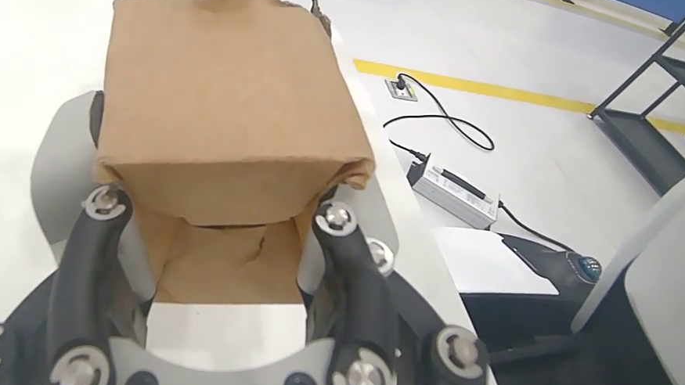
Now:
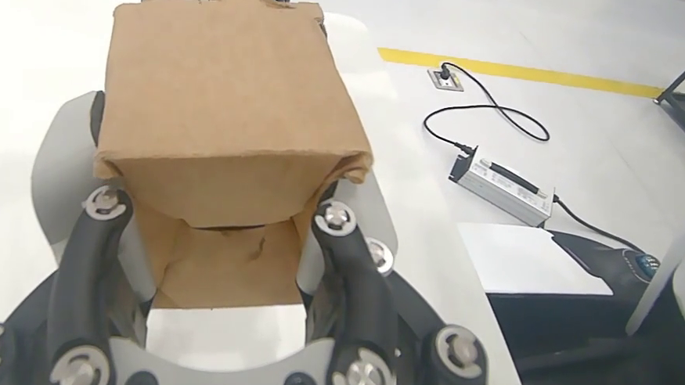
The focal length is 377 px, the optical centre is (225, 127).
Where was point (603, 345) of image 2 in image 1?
[551, 342]
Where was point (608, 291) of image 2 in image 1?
[554, 291]
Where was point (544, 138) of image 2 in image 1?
[489, 147]
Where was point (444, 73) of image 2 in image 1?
[400, 84]
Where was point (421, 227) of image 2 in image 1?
[398, 229]
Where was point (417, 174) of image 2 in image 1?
[392, 178]
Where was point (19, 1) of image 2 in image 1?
out of view
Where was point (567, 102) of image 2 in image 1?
[510, 115]
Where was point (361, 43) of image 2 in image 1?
[335, 48]
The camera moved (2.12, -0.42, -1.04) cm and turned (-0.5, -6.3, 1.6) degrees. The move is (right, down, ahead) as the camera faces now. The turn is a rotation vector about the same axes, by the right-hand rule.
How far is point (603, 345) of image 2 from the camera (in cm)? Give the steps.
In image 1: (551, 342)
Lens distortion: too large to triangulate
Estimated depth ≈ 51.4 cm
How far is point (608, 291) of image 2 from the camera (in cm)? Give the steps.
In image 1: (554, 291)
Lens distortion: too large to triangulate
Estimated depth ≈ 55.4 cm
